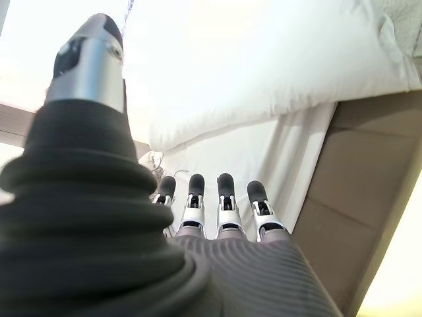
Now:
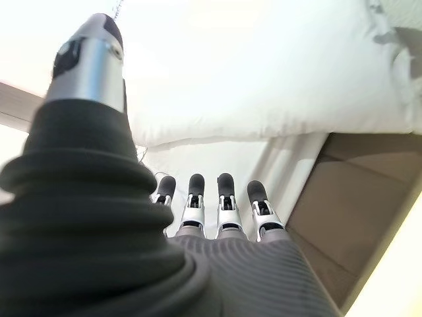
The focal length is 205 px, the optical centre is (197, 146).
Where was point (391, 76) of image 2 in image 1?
[380, 41]
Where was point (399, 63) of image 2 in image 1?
[385, 30]
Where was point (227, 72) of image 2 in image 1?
[233, 65]
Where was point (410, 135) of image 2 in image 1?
[411, 93]
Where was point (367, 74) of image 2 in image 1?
[359, 43]
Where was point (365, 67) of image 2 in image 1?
[356, 37]
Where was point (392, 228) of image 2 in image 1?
[405, 180]
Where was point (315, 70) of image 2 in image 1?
[312, 48]
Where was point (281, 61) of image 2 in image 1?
[281, 45]
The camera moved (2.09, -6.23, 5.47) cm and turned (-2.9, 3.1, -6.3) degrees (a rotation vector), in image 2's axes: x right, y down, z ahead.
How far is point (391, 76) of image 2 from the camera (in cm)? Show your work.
In image 1: (380, 41)
Lens distortion: too large to triangulate
Estimated depth: about 34.5 cm
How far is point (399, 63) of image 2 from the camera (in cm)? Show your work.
In image 1: (385, 30)
Lens distortion: too large to triangulate
Estimated depth: about 34.7 cm
